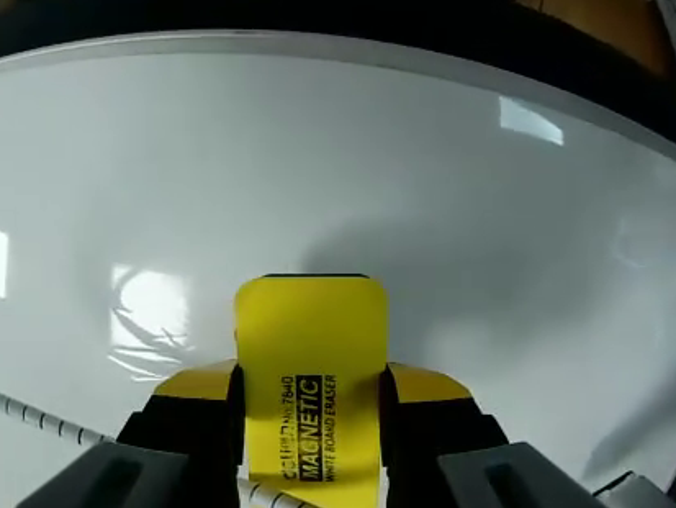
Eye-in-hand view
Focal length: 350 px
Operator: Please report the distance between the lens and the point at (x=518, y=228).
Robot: Around 168 mm.
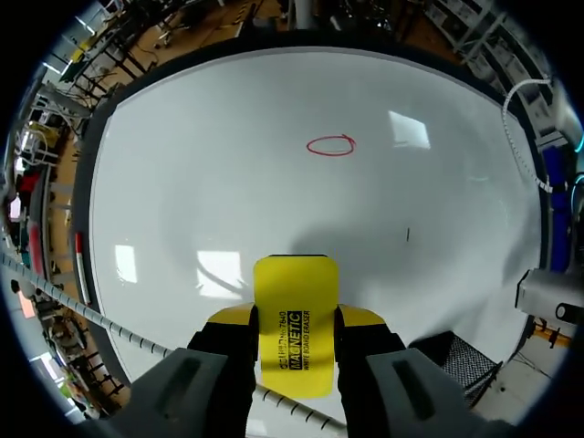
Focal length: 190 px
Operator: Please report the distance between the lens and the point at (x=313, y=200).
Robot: Around 164 mm.
